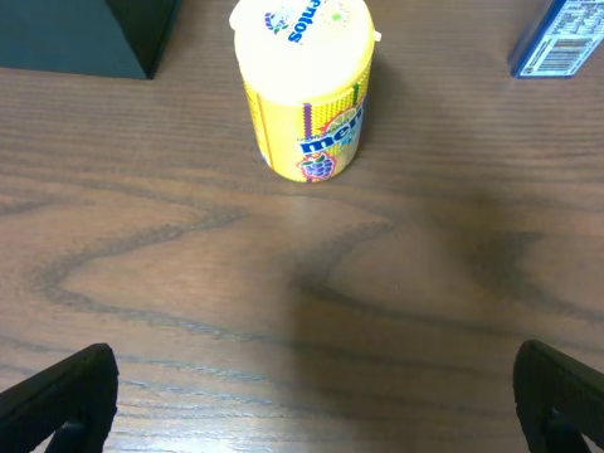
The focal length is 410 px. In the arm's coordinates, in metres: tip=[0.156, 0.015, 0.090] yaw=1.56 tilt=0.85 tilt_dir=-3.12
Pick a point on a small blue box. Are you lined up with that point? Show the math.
Small blue box: pixel (565, 35)
Going straight down, the gripper lands at: (315, 391)
Gap right in the image ≈ 0.137 m
Gap up in the image ≈ 0.179 m
Image right, in the arm's axes = (cos(yaw), sin(yaw)) = (cos(1.56), sin(1.56)) = (0.011, 1.000)
Image up, in the arm's axes = (-sin(yaw), cos(yaw)) = (-1.000, 0.011)
Move = gap right * image right + gap up * image up = 0.137 * (0.011, 1.000) + 0.179 * (-1.000, 0.011) = (-0.177, 0.139) m
Target = tip + move = (0.156, 0.015) + (-0.177, 0.139) = (-0.021, 0.154) m
Distance to move = sqrt((-0.177)^2 + 0.139^2) = 0.225 m
Lined up (within 0.02 m)? 0.225 >= 0.02, so no
